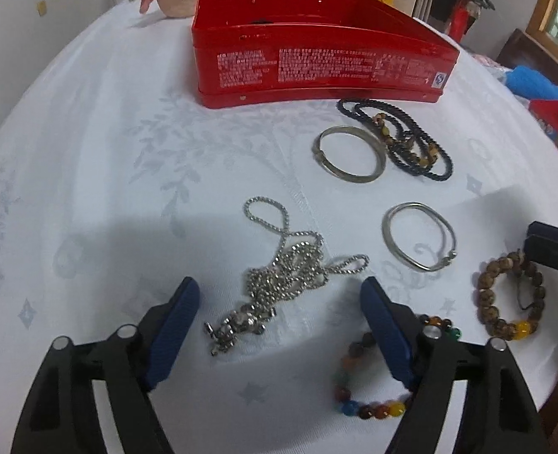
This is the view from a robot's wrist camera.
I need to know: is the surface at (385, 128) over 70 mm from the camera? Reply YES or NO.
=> YES.
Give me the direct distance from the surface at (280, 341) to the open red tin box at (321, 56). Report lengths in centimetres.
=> Around 18.7 cm.
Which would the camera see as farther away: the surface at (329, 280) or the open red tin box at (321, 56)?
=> The open red tin box at (321, 56).
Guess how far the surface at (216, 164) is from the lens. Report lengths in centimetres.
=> Around 15.3 cm.
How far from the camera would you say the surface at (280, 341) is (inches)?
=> Around 4.2 in.
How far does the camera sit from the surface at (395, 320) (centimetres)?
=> Around 7.9 cm.
